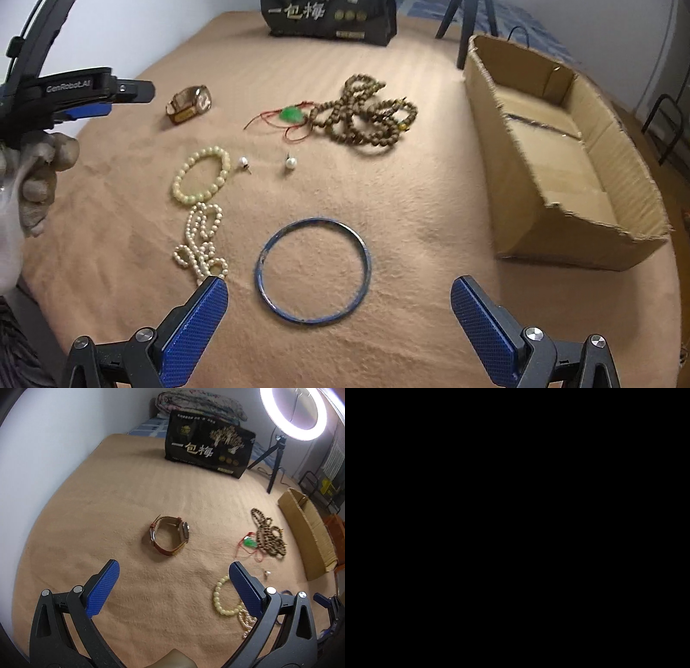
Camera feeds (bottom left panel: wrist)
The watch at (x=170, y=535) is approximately 5.9cm in width.
